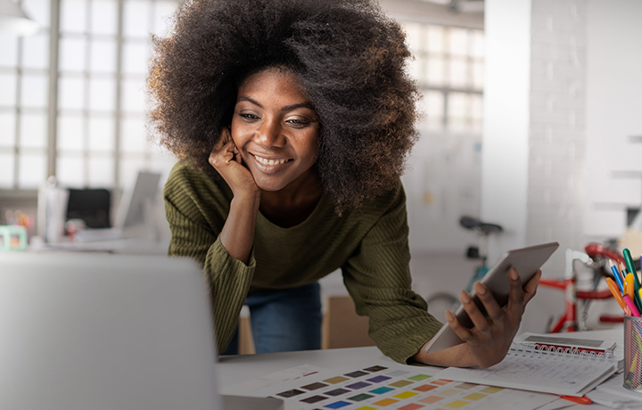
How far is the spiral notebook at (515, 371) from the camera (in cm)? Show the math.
Edge pixels: (436, 376), (617, 362)
True size ≈ 29.8 cm
Apparent size = √((617 − 436)² + (376 − 362)²) = 182 px
Focal length ≈ 520 px
Distance from the camera = focal length × true size / apparent size = 520 × 29.8 / 182 = 85.1 cm
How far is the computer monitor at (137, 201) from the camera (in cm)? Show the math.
Edge pixels: (150, 172), (122, 228)
True size ≈ 38.5 cm
Apparent size = √((150 − 122)² + (228 − 172)²) = 63 px
Distance from the camera = focal length × true size / apparent size = 520 × 38.5 / 63 = 317.8 cm
